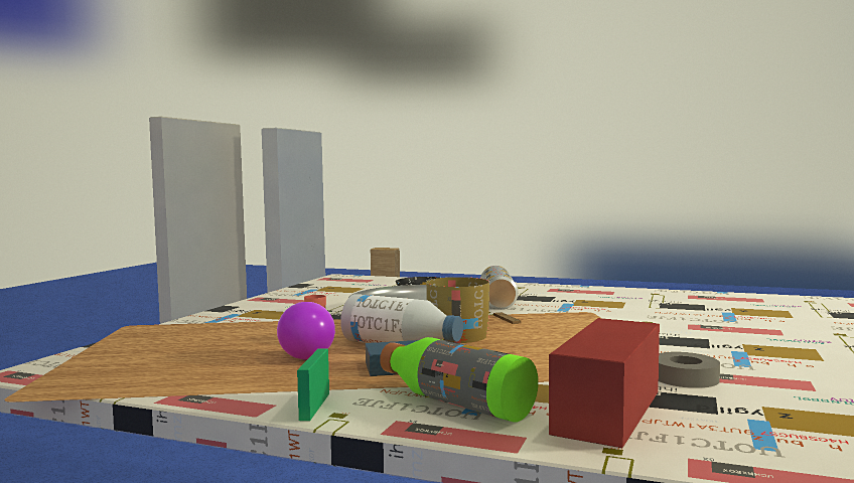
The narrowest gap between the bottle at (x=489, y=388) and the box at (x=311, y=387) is 5cm.
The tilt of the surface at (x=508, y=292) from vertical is 0°.
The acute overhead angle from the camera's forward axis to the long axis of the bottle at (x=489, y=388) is 47°.
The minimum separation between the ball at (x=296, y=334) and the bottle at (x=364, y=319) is 3cm.
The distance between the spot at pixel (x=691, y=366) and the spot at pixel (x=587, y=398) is 19cm.
